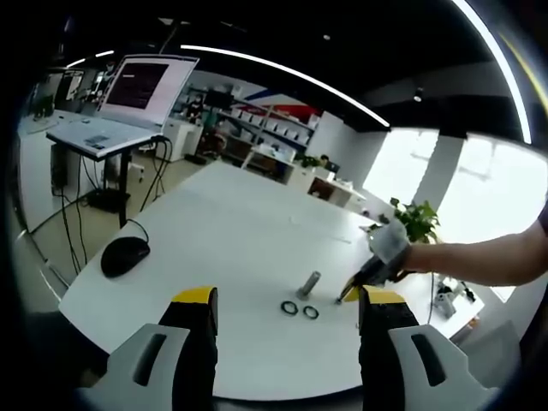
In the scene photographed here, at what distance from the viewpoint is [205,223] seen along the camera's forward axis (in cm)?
45.6

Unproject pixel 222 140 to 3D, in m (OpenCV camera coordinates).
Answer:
(-1.592, -1.770, 4.358)

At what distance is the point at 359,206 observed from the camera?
3.285 metres

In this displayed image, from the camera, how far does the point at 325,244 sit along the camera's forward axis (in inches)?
25.60

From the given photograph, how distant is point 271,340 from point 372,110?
536.0cm

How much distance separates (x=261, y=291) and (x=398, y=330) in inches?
12.24

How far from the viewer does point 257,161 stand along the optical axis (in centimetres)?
457.2

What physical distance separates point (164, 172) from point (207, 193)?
2.599 m

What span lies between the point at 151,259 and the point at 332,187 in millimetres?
3528

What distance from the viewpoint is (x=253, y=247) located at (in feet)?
1.495

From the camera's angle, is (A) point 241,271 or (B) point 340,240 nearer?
(A) point 241,271

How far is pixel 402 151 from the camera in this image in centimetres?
345.6

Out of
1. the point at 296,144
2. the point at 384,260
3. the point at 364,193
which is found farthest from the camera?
the point at 296,144

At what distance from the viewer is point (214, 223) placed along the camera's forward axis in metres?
0.477

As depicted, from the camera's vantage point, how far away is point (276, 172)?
441.4cm

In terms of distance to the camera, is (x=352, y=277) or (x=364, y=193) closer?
(x=352, y=277)

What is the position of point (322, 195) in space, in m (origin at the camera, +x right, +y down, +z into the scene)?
(0.796, -0.255, 3.602)

